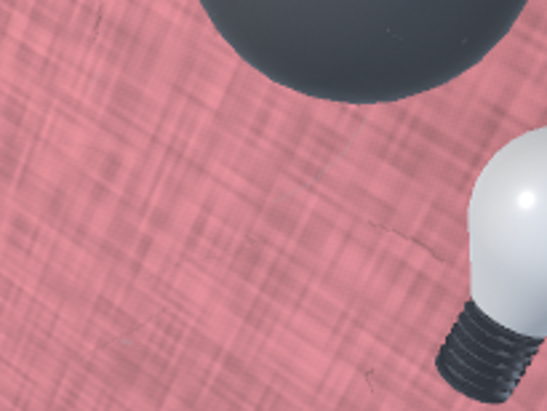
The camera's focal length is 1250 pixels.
Question: What's the distance from my viewpoint to pixel (342, 76)? Use a full sentence.
Answer: The camera sees pixel (342, 76) at a depth of 20.7 cm.

Question: Pixel (422, 294) — depth? Use a full sentence.
Answer: Pixel (422, 294) appears at a camera distance of 26.5 cm.

Question: Give me the range from the camera to pixel (388, 377). Use a full sentence.
Answer: The depth of pixel (388, 377) is 27.3 cm.

